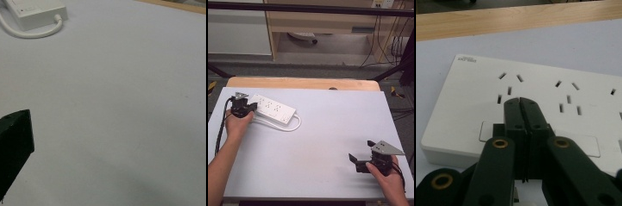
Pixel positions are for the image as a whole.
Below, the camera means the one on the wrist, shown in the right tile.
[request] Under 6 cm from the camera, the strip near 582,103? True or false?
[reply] False.
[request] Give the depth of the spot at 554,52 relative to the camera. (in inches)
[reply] 8.5 in.
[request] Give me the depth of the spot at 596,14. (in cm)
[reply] 33.5 cm.
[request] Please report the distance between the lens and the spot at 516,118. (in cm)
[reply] 8.7 cm.
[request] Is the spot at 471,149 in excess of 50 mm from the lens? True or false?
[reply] True.
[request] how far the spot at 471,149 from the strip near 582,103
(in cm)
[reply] 8.6 cm.
